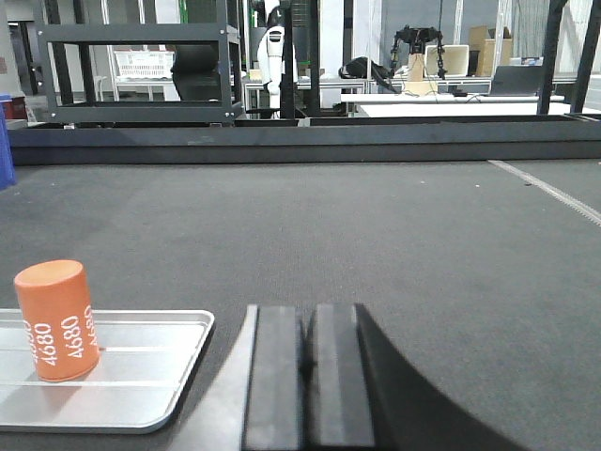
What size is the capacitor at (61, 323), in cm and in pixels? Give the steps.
Actual span ≈ 9.2 cm
Edges: (46, 262), (75, 379)
Span in pixels = √((75 - 46)² + (379 - 262)²) = 121 px
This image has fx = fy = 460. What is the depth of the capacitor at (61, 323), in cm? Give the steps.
Distance = focal length · actual span / span in pixels = 460 · 9.2 / 121 = 35.0 cm
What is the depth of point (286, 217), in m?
0.691
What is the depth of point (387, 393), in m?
0.077
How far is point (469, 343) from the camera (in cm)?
38.7
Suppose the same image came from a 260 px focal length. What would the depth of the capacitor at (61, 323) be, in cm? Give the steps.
Distance = focal length · actual span / span in pixels = 260 · 9.2 / 121 = 19.8 cm
